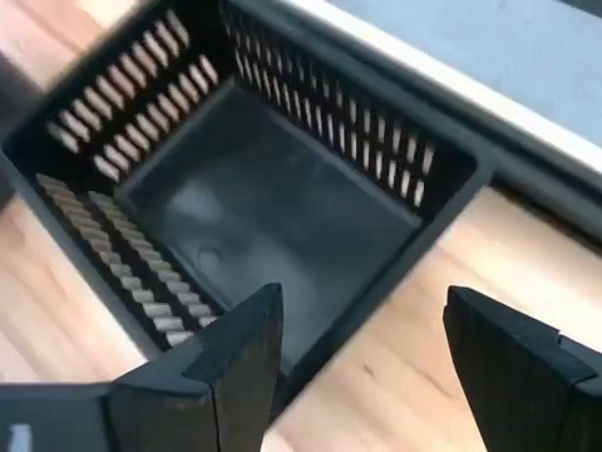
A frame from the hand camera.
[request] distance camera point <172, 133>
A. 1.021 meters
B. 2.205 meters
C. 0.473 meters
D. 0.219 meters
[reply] D
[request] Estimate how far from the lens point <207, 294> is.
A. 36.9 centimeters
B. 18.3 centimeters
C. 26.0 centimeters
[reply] B
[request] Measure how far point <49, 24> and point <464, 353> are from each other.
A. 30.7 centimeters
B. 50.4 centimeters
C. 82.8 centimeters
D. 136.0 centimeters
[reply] A
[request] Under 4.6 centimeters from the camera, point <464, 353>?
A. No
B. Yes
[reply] A
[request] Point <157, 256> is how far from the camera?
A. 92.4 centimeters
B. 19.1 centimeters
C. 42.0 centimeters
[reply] B
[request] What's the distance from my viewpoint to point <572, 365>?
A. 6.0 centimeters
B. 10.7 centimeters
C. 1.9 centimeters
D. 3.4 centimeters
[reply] A
